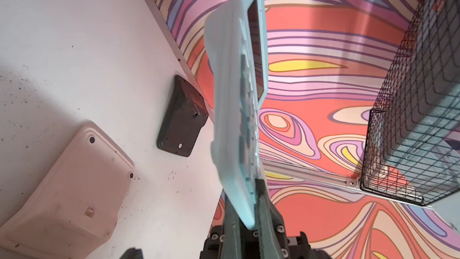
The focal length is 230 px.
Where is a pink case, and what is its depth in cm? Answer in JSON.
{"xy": [63, 223], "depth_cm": 25.8}
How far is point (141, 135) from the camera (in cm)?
39.4
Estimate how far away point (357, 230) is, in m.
0.70
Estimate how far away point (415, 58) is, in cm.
21.6
